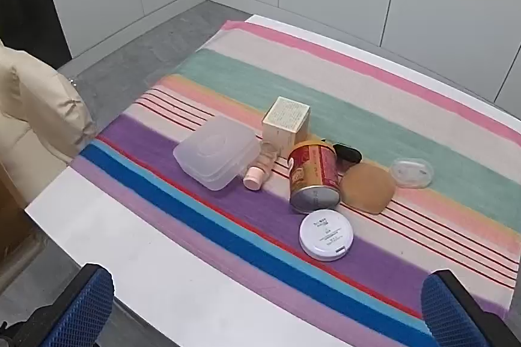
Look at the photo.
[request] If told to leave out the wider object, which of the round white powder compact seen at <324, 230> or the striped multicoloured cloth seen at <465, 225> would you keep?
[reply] the round white powder compact
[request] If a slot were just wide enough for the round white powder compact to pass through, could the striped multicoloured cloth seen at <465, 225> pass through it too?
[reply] no
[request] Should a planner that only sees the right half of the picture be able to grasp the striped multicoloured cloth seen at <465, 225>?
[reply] yes
